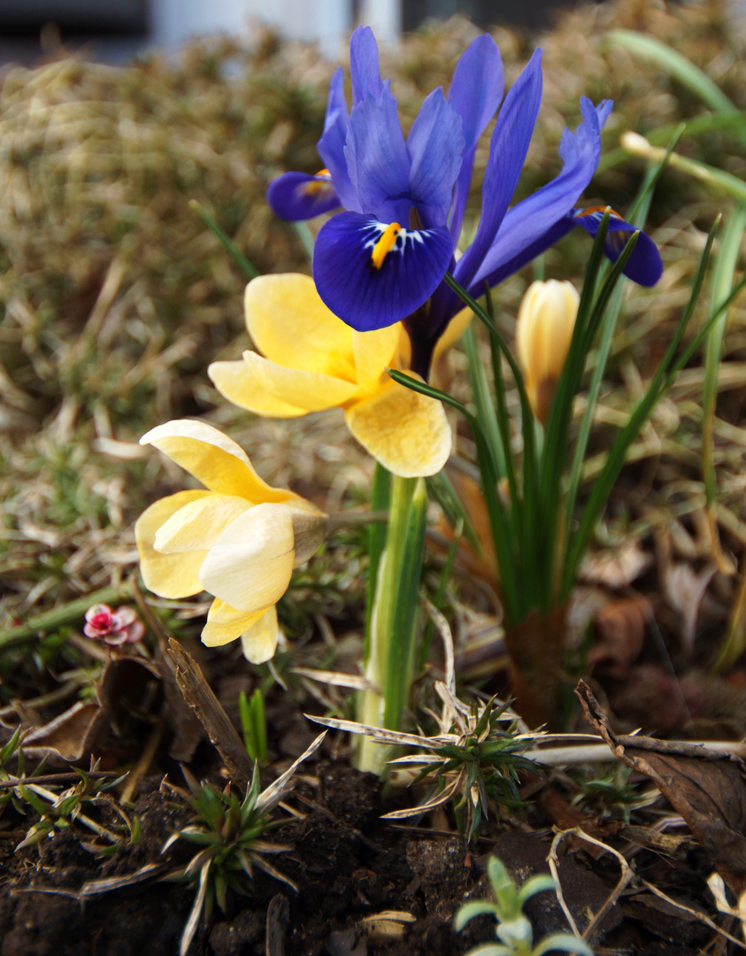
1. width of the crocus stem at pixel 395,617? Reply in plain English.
The true width of the crocus stem at pixel 395,617 is 8 mm.
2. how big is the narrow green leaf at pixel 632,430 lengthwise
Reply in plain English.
Measured along its longest side, the narrow green leaf at pixel 632,430 is about 84 mm.
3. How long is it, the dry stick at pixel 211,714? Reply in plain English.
The maximum extent of the dry stick at pixel 211,714 is roughly 30 mm.
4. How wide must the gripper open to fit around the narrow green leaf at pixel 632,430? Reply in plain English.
The span of the narrow green leaf at pixel 632,430 from edge to edge is 3 mm.
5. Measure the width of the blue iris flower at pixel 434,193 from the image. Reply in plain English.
The blue iris flower at pixel 434,193 is roughly 59 mm across.
